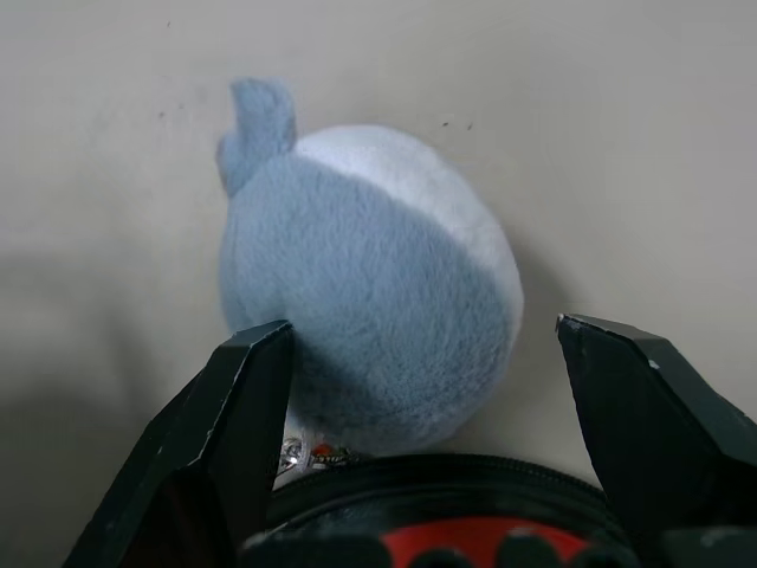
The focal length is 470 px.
Query: Do you know how wide the grey-blue plush toy is? (Unit: centimeters) Reply in plain English.
Result: From the image, the width of the grey-blue plush toy is estimated at 6.5 cm.
Query: What's the z-distance of the grey-blue plush toy from the camera? (Unit: centimeters) Reply in plain English.
Result: From where the picture was taken, the grey-blue plush toy is about 9.0 cm away.
